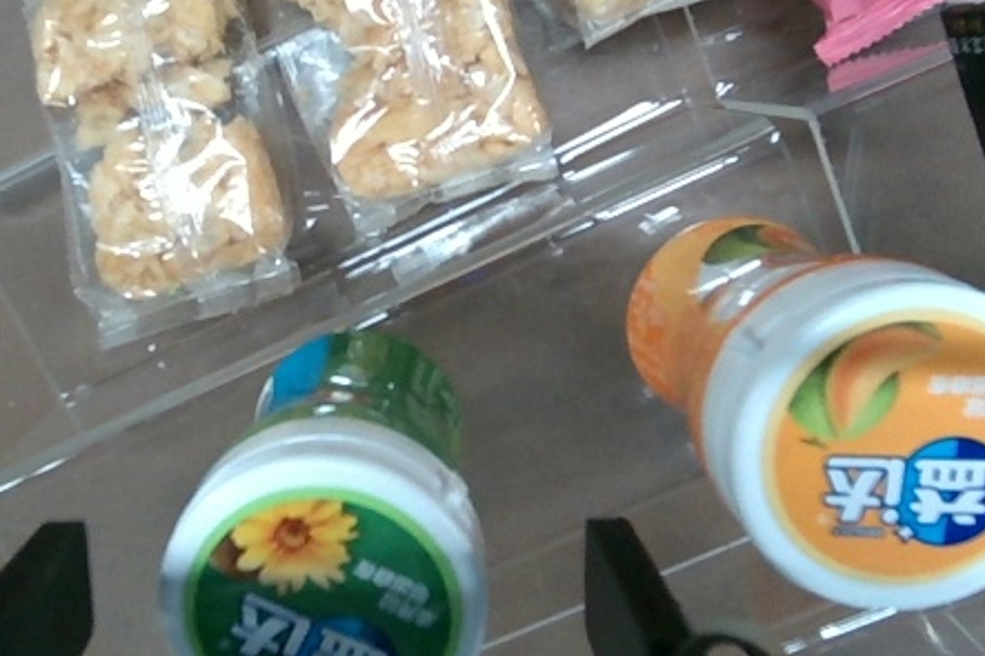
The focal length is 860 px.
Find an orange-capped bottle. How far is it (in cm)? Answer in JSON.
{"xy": [857, 401], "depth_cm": 13.1}
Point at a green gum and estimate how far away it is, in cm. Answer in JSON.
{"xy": [325, 579], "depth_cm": 13.8}
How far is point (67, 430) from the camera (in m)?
0.320
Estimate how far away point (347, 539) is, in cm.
13.7
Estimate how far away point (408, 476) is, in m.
0.139
